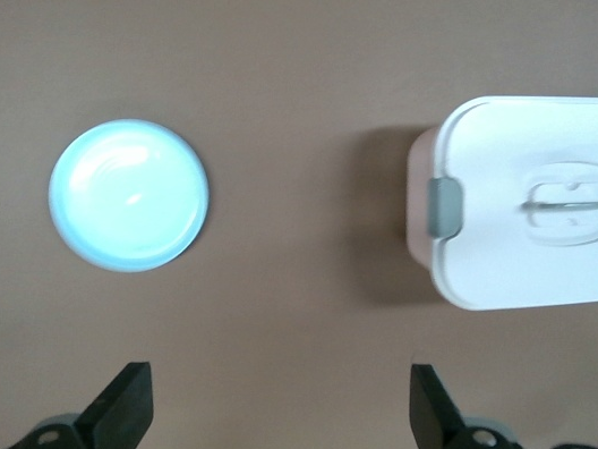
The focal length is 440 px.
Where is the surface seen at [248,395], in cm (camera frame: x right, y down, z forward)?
(-7.1, 24.2, 62.5)

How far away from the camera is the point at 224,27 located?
0.56 m

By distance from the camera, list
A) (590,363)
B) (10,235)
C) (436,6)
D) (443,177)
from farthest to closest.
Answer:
1. (590,363)
2. (436,6)
3. (10,235)
4. (443,177)

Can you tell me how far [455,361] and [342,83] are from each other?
1.466 feet

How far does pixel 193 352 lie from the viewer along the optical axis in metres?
0.60

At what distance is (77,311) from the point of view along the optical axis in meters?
0.57

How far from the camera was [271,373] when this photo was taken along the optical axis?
0.63 m

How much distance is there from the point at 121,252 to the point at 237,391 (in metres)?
0.25

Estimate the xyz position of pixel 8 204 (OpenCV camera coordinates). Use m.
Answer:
(-0.358, -0.024, 0.544)

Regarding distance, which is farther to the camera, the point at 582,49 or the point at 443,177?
the point at 582,49

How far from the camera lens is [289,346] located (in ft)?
2.05

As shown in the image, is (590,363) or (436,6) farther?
(590,363)

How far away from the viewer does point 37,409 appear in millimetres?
583

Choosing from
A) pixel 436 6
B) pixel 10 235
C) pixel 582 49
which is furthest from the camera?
pixel 582 49

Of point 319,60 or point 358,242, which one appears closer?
point 319,60

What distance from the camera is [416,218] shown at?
1.854 feet

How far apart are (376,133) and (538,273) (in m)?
0.27

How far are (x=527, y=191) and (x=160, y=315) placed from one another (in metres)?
0.48

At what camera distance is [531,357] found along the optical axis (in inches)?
27.12

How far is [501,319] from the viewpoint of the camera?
2.203ft

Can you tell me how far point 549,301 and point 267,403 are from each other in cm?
39.8

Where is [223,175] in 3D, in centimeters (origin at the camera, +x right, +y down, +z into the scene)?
(-9.9, -6.5, 57.9)

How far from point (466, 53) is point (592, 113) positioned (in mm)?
194
